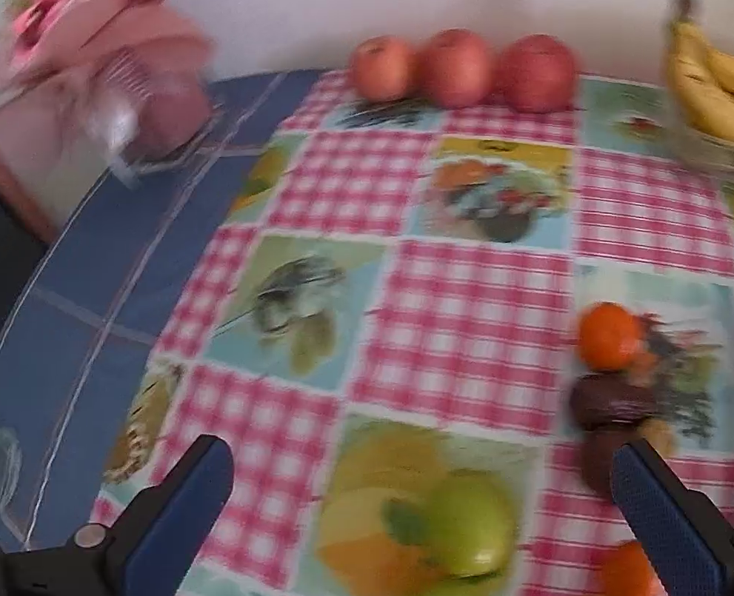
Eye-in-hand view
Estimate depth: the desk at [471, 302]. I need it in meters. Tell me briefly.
Roughly 0.292 m from the viewpoint.
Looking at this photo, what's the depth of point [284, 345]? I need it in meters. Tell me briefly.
0.312 m from the camera.
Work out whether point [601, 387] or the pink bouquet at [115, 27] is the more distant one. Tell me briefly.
My answer is the pink bouquet at [115, 27].
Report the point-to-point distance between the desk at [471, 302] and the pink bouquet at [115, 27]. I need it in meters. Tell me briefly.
Somewhere around 0.385 m.
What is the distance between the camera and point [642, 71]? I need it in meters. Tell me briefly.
0.371 m.
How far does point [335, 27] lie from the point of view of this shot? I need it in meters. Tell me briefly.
Depth: 0.474 m.
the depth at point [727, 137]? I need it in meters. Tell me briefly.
0.240 m.
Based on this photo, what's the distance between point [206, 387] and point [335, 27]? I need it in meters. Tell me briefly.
My estimate is 0.425 m.
